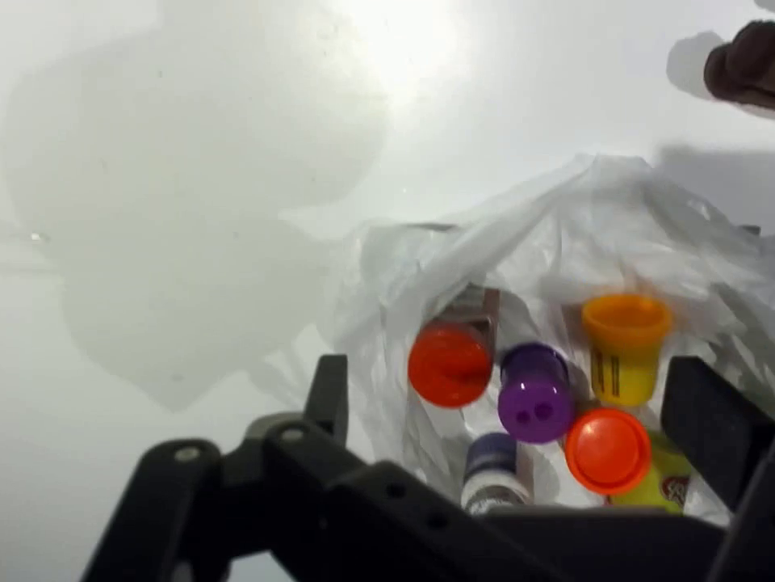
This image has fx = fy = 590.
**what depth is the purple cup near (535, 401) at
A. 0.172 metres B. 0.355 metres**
B. 0.355 metres

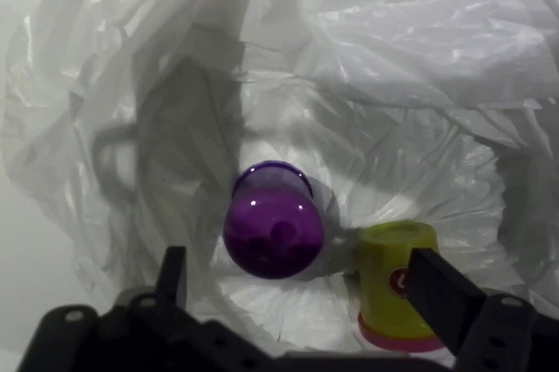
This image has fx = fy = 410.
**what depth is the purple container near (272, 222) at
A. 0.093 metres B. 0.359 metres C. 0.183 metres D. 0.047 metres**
C. 0.183 metres

